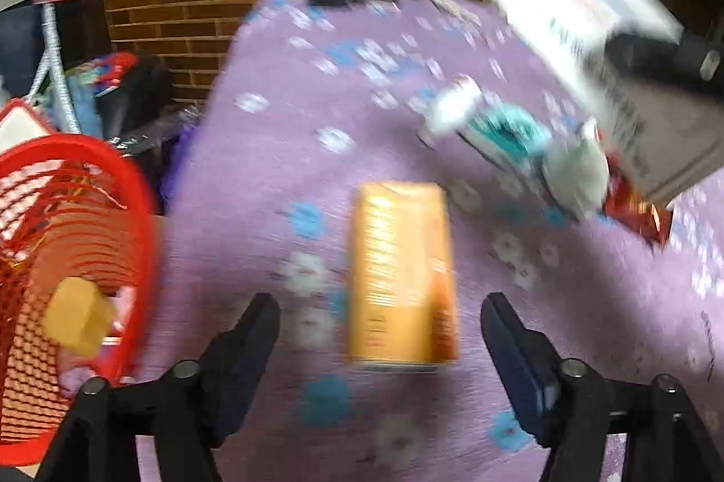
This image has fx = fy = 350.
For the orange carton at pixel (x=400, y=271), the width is 51mm.
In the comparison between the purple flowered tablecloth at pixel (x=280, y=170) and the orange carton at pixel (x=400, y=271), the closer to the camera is the orange carton.
